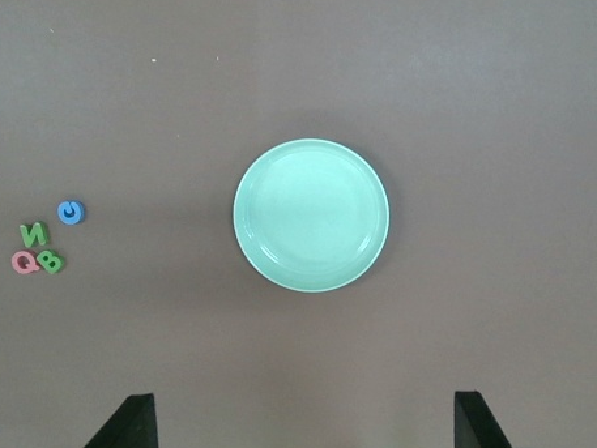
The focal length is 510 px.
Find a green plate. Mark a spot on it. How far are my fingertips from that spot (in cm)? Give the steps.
Where the fingertips would meet: pixel (305, 401), depth ~ 16.4 cm
Green plate: pixel (311, 203), depth ~ 66.1 cm
Forward = object depth - fingertip depth = 66.1 - 16.4 = 49.7 cm
Right of the fingertips ~ -2.4 cm
Down from the fingertips ~ -7.9 cm
Total distance = sqrt(forward**2 + right**2 + down**2) = sqrt(49.7**2 + (-2.4)**2 + (-7.9)**2) = 50.4 cm
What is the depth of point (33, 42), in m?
0.64
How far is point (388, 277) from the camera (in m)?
0.68
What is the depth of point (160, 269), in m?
0.69
